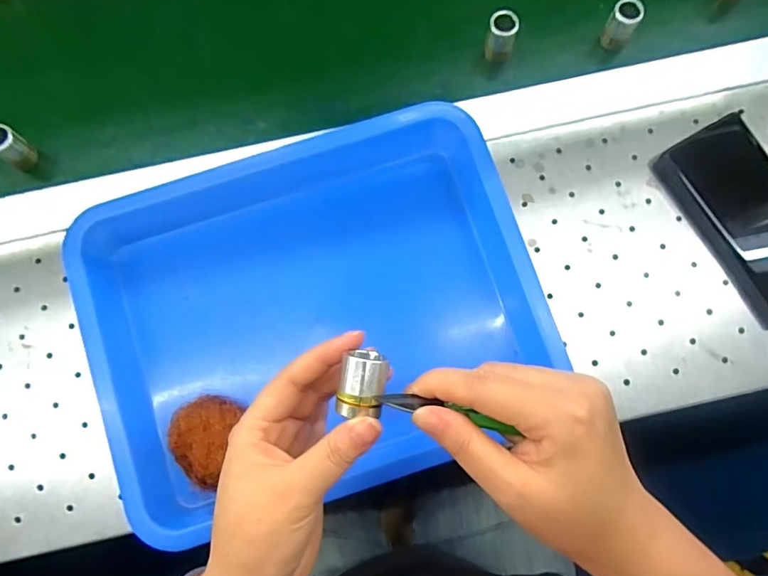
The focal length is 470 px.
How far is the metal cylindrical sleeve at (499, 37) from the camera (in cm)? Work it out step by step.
Edge pixels: (507, 8), (496, 65)
Physical span ≈ 4.9 cm
Apparent span = √((507 − 496)² + (65 − 8)²) = 58 px
Depth = focal length × physical span ÷ apparent span = 470 × 4.9 ÷ 58 = 39.7 cm
